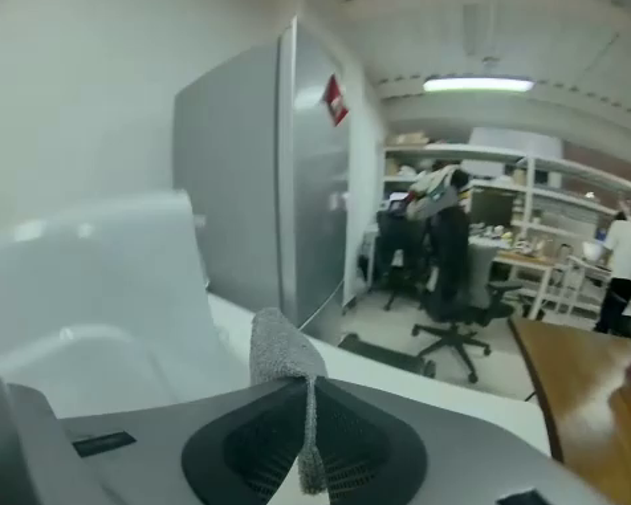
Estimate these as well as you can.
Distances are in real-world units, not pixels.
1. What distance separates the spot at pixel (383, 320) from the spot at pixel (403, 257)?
2.4 feet.
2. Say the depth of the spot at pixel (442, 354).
4.8 feet.
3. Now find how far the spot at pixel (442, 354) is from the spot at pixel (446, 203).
4.2 feet.
